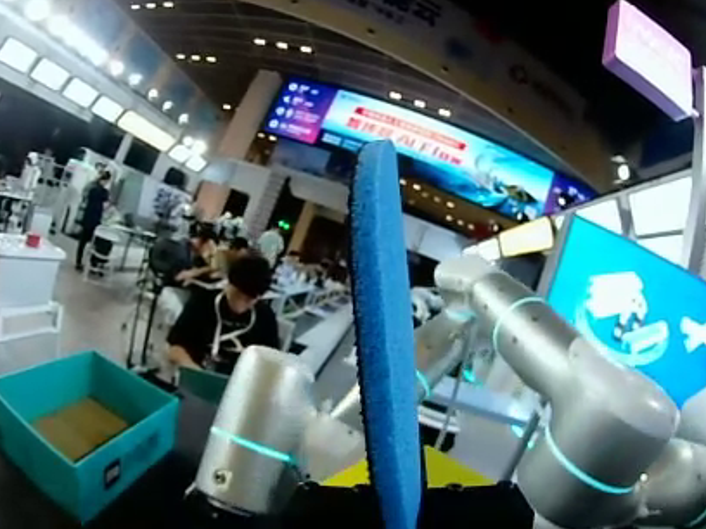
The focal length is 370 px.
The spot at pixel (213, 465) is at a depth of 0.33 m.
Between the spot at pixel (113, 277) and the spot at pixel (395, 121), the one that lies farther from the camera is the spot at pixel (395, 121).
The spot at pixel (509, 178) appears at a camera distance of 5.98 m.
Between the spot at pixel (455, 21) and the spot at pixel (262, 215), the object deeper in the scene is the spot at pixel (262, 215).
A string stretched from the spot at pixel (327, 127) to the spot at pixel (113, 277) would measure 4.50 m.
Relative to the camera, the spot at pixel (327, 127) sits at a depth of 6.58 m.
